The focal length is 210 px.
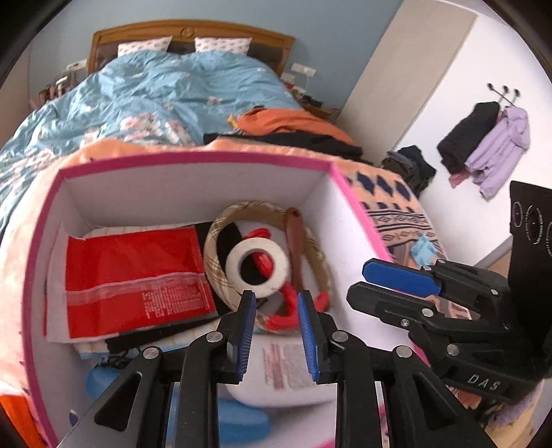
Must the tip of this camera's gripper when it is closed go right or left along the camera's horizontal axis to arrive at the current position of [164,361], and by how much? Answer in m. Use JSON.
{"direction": "left", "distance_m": 0.044}

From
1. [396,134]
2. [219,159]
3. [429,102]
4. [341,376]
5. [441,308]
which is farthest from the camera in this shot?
[396,134]

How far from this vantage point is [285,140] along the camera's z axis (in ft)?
1.936

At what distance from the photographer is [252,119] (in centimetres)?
65.3

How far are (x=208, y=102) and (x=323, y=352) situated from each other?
3.115 feet

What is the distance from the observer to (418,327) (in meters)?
0.082

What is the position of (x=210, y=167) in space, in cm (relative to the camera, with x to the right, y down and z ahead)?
(-6.2, -7.1, 18.5)

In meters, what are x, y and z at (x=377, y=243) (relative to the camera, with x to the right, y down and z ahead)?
(0.095, 0.001, 0.185)

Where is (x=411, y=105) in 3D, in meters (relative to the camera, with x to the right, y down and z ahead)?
(1.130, -1.157, 1.245)

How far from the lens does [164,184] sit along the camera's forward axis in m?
0.178

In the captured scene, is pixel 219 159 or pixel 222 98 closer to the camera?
pixel 219 159

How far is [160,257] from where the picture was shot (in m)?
0.180

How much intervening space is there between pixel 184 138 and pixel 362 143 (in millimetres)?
1844

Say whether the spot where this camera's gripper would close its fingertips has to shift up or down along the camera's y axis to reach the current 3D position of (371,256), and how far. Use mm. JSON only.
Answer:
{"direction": "up", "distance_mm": 22}

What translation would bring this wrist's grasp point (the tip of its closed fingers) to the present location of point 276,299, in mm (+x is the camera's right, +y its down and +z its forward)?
(0, 24, 85)

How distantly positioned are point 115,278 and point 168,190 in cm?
9.8

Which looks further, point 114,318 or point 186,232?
point 186,232

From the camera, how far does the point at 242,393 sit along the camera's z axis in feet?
0.450

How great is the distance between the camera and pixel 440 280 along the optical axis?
0.119 metres

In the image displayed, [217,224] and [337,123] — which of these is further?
[337,123]

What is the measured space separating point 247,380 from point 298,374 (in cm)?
4.5

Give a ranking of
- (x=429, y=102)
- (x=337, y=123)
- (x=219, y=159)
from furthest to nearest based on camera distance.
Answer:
(x=337, y=123)
(x=429, y=102)
(x=219, y=159)

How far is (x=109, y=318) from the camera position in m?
0.127

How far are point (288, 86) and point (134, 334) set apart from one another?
7.042 ft

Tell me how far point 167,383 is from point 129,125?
26.61 inches

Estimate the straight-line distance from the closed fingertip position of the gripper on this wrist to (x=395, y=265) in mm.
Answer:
86

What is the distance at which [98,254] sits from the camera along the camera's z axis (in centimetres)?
14.7
